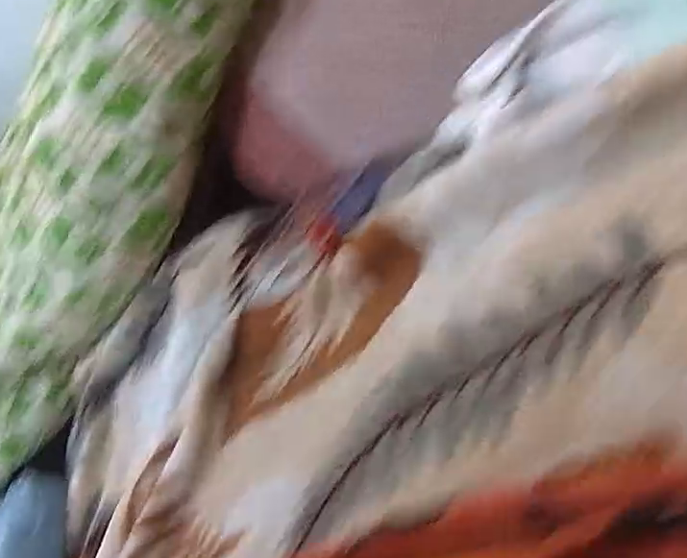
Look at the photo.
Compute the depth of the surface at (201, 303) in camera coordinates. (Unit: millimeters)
I'd estimate 438 millimeters.
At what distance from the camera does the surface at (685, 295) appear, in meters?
Looks like 0.195 meters.
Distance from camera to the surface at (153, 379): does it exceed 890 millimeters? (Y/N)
N
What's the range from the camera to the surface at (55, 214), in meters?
It's 0.374 meters away.
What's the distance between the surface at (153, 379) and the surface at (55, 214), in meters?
approx 0.162 meters
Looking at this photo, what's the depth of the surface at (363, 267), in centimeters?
The camera is 32.0 centimeters from the surface at (363, 267).
